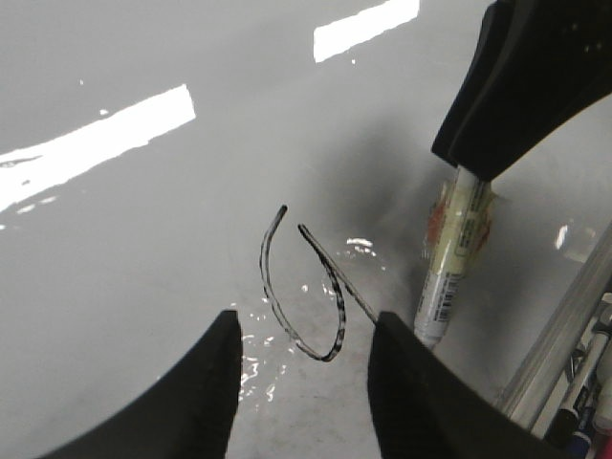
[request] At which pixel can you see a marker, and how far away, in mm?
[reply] [445, 287], 204 millimeters
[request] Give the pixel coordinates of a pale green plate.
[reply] Not in view.
